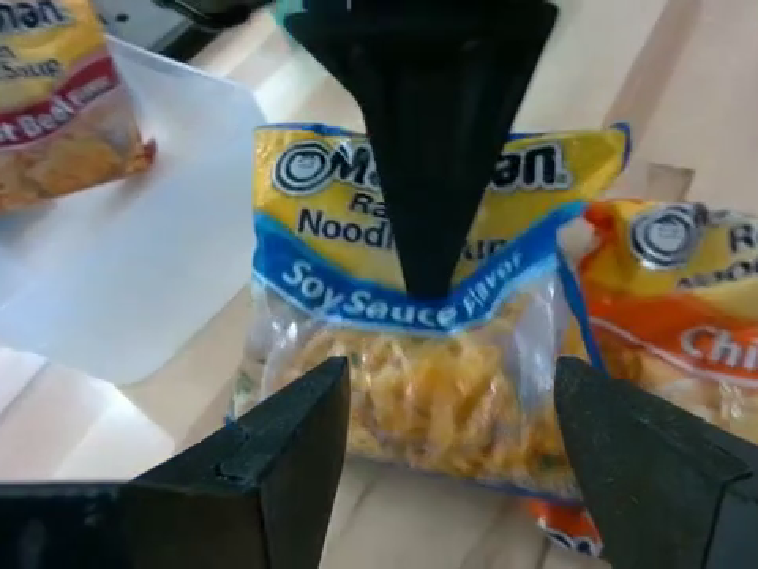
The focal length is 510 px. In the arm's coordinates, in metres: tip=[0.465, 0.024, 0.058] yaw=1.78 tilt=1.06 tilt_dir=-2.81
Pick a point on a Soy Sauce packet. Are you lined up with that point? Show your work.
Soy Sauce packet: at (419, 380)
Where the gripper would land if it went straight down: (468, 422)
Gap right in the image ~ -0.011 m
Gap up in the image ~ 0.011 m
Image right, in the arm's axes = (cos(yaw), sin(yaw)) = (cos(1.78), sin(1.78)) = (-0.208, 0.978)
Image up, in the arm's axes = (-sin(yaw), cos(yaw)) = (-0.978, -0.208)
Move = gap right * image right + gap up * image up = -0.011 * (-0.208, 0.978) + 0.011 * (-0.978, -0.208) = (-0.008, -0.013) m
Target = tip + move = (0.465, 0.024) + (-0.008, -0.013) = (0.457, 0.011) m
Length of the move = sqrt((-0.008)**2 + (-0.013)**2) = 0.015 m
Lined up (within 0.02 m)? 0.015 < 0.02, so yes
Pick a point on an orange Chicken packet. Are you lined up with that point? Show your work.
Orange Chicken packet: at (752, 316)
Where the gripper would land if it went straight down: (468, 422)
Gap right in the image ~ 0.070 m
Gap up in the image ~ 0.018 m
Image right, in the arm's axes = (cos(yaw), sin(yaw)) = (cos(1.78), sin(1.78)) = (-0.208, 0.978)
Image up, in the arm's axes = (-sin(yaw), cos(yaw)) = (-0.978, -0.208)
Move = gap right * image right + gap up * image up = 0.070 * (-0.208, 0.978) + 0.018 * (-0.978, -0.208) = (-0.032, 0.065) m
Target = tip + move = (0.465, 0.024) + (-0.032, 0.065) = (0.433, 0.089) m
Length of the move = sqrt((-0.032)**2 + 0.065**2) = 0.072 m
Lined up (within 0.02 m)? 0.072 >= 0.02, so no
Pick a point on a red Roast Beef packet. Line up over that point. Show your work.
Red Roast Beef packet: at (7, 95)
Where the gripper would land if it went straight down: (468, 422)
Gap right in the image ~ -0.204 m
Gap up in the image ~ 0.171 m
Image right, in the arm's axes = (cos(yaw), sin(yaw)) = (cos(1.78), sin(1.78)) = (-0.208, 0.978)
Image up, in the arm's axes = (-sin(yaw), cos(yaw)) = (-0.978, -0.208)
Move = gap right * image right + gap up * image up = -0.204 * (-0.208, 0.978) + 0.171 * (-0.978, -0.208) = (-0.125, -0.235) m
Target = tip + move = (0.465, 0.024) + (-0.125, -0.235) = (0.340, -0.211) m
Length of the move = sqrt((-0.125)**2 + (-0.235)**2) = 0.266 m
Lined up to begin with (within 0.02 m)? 0.266 >= 0.02, so no
